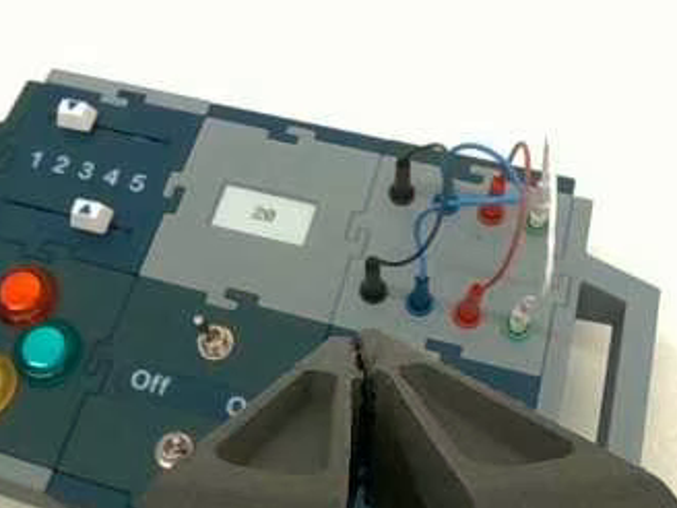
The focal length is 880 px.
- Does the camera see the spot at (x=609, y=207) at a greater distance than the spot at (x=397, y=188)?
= Yes
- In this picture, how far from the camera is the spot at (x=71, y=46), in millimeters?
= 610
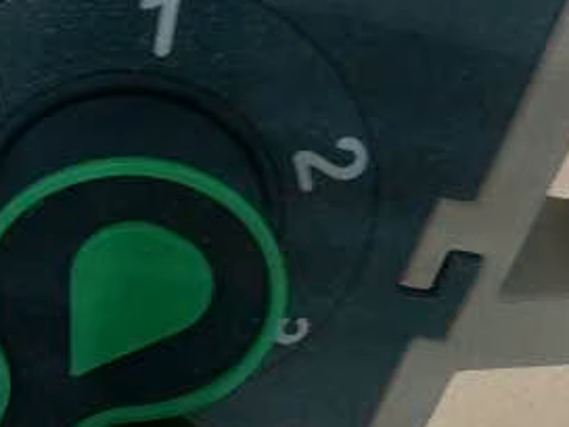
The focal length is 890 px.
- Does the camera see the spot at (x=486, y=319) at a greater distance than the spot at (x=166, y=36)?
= Yes
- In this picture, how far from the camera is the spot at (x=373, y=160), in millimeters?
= 133
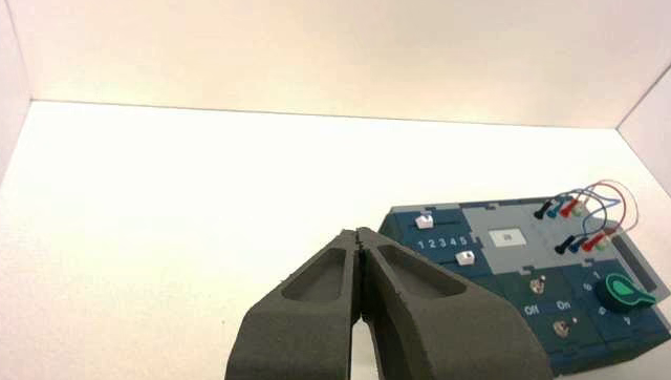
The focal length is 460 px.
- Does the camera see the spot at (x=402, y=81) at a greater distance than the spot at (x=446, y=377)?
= Yes
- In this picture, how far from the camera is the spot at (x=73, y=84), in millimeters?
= 664
